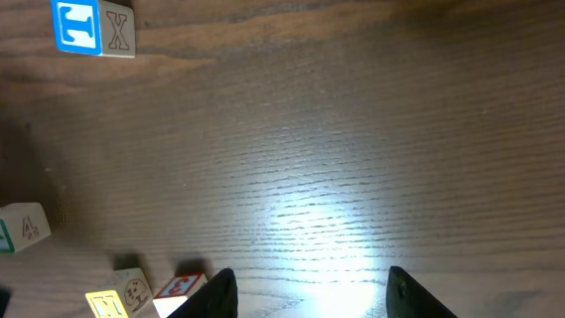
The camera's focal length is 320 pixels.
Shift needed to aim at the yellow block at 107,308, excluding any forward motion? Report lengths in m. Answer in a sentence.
Aiming the tool tip at the yellow block at 107,308 without moving forward requires 0.155 m to the left and 0.124 m down.
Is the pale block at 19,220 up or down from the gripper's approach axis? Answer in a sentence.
For pointing at the pale block at 19,220, the required vertical shift in the tool frame is down.
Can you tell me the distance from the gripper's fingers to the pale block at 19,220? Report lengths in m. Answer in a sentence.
The gap from the gripper tips to the pale block at 19,220 is around 0.273 m.
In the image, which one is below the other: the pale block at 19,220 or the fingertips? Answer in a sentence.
In the image, the fingertips are below the pale block at 19,220.
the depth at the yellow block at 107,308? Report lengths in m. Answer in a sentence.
Measured from the camera, the yellow block at 107,308 is 0.247 m away.
